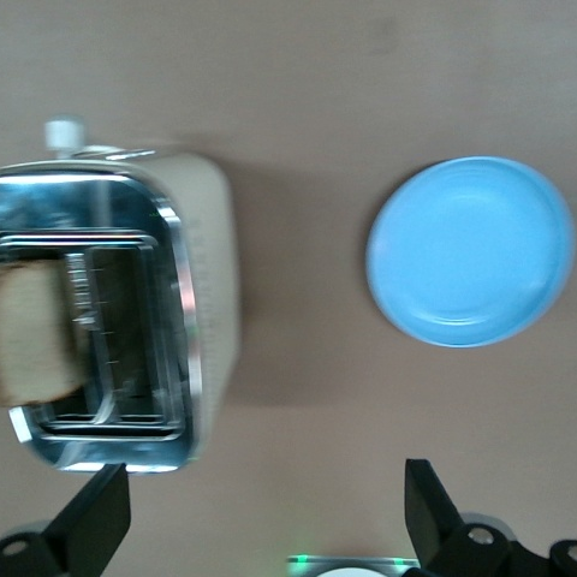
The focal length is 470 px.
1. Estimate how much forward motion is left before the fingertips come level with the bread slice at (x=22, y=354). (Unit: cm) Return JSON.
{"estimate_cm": 14.4}
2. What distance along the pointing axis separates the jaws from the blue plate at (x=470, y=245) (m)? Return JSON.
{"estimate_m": 0.324}
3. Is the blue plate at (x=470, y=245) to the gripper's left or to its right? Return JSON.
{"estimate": "right"}
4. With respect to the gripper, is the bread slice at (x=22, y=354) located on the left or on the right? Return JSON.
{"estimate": "left"}
